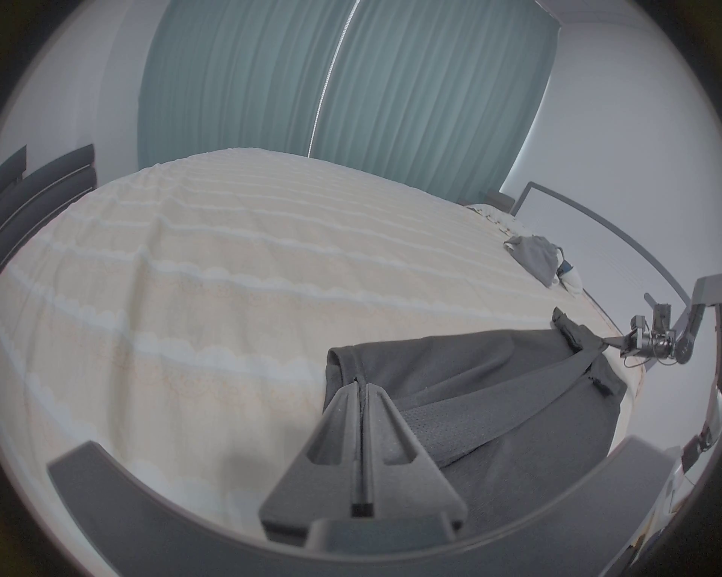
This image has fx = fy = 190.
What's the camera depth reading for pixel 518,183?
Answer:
About 1.288 meters from the camera.
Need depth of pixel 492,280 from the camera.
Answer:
Roughly 0.330 meters from the viewpoint.
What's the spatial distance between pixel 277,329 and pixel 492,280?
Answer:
I'd say 0.372 meters.
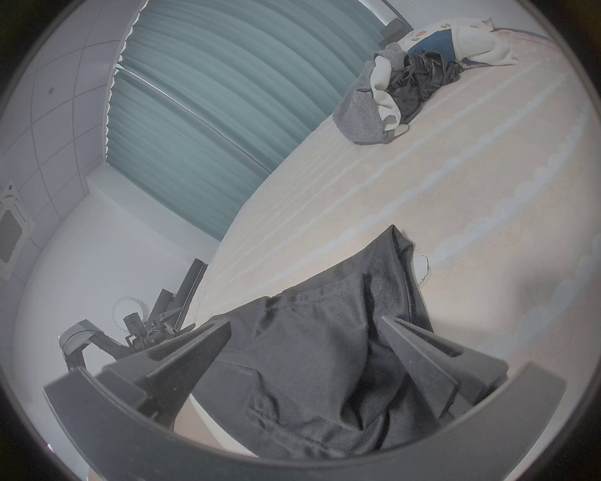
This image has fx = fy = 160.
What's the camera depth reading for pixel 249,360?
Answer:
About 0.193 meters from the camera.
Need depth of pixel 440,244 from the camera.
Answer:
Roughly 0.105 meters from the viewpoint.
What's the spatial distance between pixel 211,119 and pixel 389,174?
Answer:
I'd say 1.811 meters.
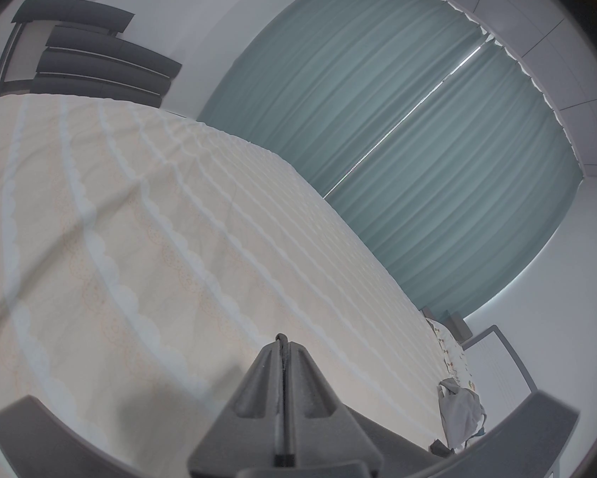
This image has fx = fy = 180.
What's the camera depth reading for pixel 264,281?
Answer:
About 0.227 meters from the camera.
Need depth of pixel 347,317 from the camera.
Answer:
Roughly 0.317 meters from the viewpoint.
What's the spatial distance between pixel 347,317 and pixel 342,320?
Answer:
I'd say 0.025 meters.
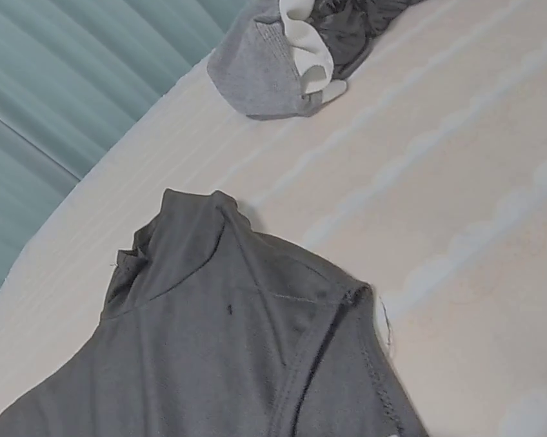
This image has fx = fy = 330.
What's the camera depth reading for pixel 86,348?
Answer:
About 0.285 meters from the camera.
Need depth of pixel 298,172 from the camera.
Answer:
Roughly 0.280 meters from the viewpoint.
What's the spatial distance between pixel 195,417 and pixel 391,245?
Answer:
I'd say 0.146 meters.
